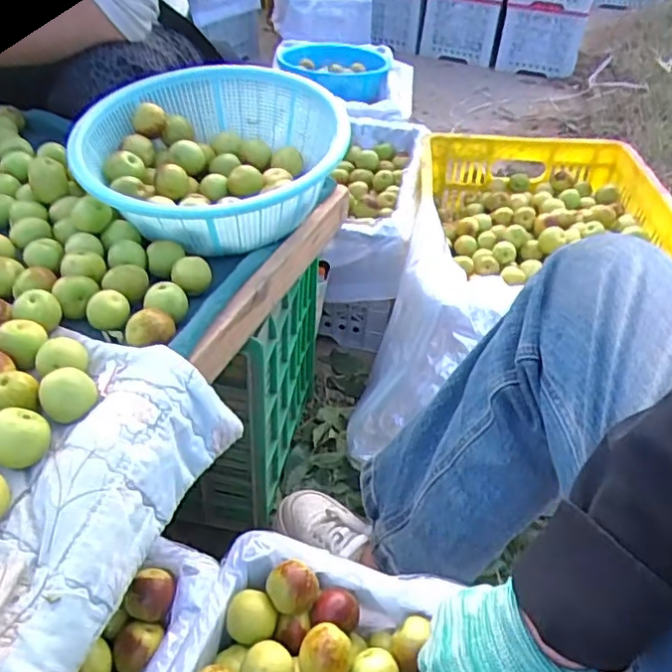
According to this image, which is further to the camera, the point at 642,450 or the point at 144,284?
the point at 144,284

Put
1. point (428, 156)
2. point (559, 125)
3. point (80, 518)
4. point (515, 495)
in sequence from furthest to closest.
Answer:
point (559, 125)
point (428, 156)
point (515, 495)
point (80, 518)

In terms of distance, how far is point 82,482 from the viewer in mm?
376

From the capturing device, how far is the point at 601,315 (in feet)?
1.504

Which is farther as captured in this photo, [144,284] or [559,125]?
[559,125]

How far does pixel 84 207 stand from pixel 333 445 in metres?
0.450

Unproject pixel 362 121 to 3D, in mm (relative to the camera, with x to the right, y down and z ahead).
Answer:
(52, -423, 1221)

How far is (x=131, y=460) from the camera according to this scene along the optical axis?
1.294 ft

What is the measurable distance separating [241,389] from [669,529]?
1.330 feet

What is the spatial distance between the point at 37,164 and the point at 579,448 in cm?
59.6

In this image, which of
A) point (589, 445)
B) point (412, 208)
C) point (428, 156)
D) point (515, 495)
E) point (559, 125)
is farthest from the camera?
point (559, 125)

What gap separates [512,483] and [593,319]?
0.508ft

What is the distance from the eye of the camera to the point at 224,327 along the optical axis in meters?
0.510

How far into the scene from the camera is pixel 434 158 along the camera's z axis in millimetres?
1117

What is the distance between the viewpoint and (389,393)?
75.7 cm

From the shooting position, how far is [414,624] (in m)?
0.460

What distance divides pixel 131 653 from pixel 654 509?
362 mm

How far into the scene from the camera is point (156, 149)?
2.266 ft

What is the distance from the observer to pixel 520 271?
92.3 cm

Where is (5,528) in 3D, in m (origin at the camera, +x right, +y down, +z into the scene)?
(-0.197, 0.115, 0.369)

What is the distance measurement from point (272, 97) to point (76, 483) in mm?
476

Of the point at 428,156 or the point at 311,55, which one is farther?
the point at 311,55

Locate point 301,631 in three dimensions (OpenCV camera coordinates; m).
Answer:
(-0.026, 0.226, 0.473)
